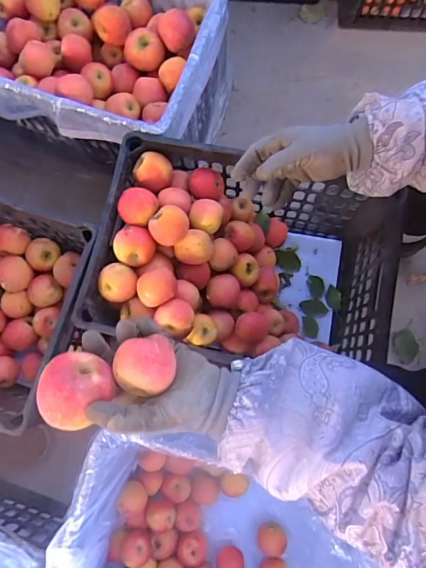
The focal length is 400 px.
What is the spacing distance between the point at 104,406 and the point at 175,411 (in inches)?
2.39

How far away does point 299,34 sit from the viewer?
1.059 m

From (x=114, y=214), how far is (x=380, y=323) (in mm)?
465

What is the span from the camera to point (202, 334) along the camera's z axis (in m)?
0.676

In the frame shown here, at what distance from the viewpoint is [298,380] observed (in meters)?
0.380

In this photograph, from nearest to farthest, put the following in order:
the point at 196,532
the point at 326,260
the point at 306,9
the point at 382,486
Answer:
the point at 382,486 → the point at 196,532 → the point at 326,260 → the point at 306,9

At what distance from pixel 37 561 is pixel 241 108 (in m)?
1.021

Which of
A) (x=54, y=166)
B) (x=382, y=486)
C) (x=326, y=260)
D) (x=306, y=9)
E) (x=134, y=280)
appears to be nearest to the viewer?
(x=382, y=486)

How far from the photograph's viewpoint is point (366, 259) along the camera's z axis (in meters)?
0.749

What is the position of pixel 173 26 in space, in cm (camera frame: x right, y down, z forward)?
(-7.7, -49.9, 76.9)

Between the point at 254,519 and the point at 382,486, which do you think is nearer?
the point at 382,486

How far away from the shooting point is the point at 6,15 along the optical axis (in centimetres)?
83.0

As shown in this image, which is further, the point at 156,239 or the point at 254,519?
the point at 254,519

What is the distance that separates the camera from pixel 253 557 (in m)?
0.752

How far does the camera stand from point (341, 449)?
13.29 inches

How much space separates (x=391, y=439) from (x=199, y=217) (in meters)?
0.461

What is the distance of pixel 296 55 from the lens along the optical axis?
41.53 inches

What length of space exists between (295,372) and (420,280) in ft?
2.082

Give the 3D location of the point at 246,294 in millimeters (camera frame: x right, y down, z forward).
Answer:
(65, 20, 773)

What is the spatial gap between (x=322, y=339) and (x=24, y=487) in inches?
26.99

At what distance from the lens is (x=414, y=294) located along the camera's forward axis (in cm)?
88.5

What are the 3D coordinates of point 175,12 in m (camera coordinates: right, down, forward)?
(-0.072, -0.519, 0.759)

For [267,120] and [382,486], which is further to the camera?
[267,120]
